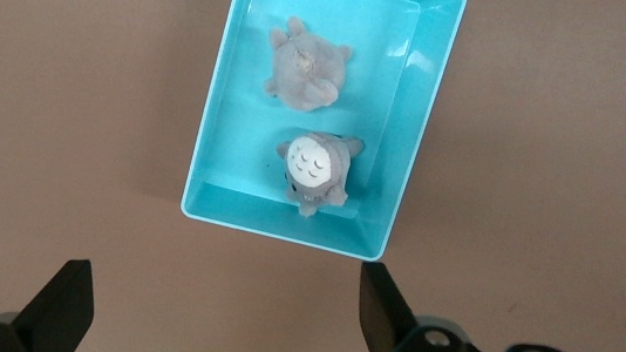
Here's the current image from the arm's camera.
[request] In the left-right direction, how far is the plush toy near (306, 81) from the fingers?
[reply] Right by 6.9 centimetres.
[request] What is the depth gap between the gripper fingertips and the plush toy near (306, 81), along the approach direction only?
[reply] 36.3 centimetres.
